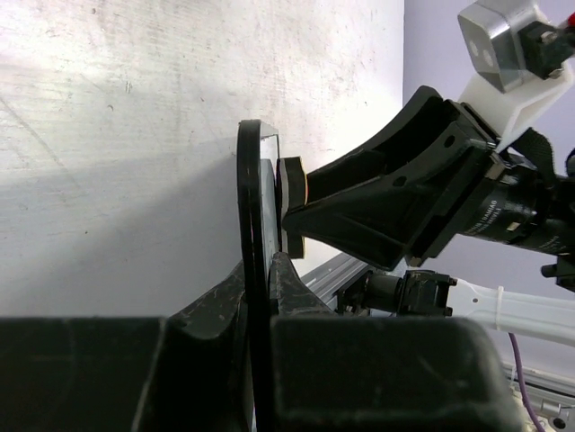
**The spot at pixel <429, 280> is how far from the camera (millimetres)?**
542 millimetres.

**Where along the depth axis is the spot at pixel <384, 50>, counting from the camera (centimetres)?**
63.4 centimetres.

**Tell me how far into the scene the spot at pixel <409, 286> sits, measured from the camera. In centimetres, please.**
55.8 centimetres.

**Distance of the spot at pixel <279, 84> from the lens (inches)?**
14.8 inches.

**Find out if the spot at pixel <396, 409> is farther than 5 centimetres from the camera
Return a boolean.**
False

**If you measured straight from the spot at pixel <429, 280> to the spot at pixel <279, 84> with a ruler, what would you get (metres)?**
0.371 metres.

